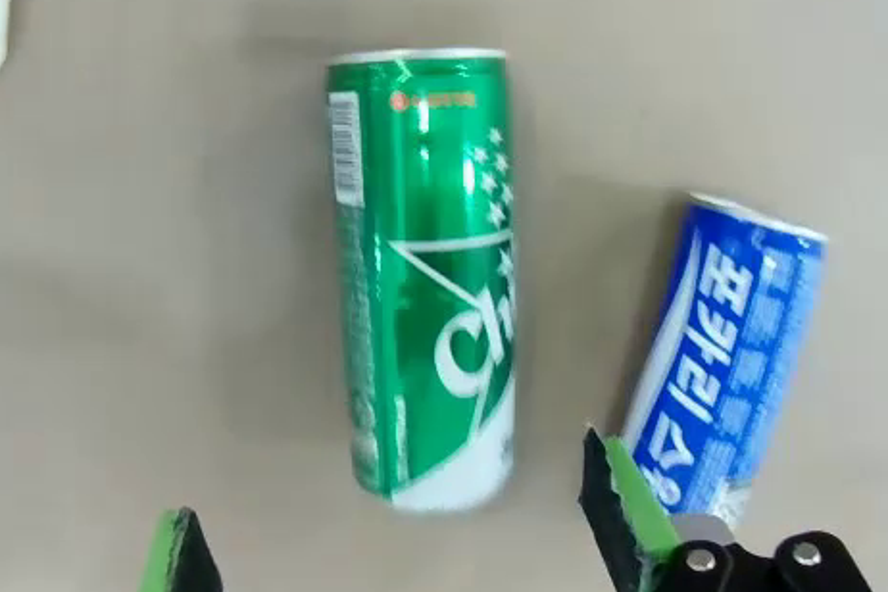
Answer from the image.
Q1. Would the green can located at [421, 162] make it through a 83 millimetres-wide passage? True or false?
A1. true

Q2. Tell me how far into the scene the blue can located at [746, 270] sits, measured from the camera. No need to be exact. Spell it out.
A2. one hundred ninety-one millimetres

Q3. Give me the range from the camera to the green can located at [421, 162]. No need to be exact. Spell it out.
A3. one hundred seventy-three millimetres

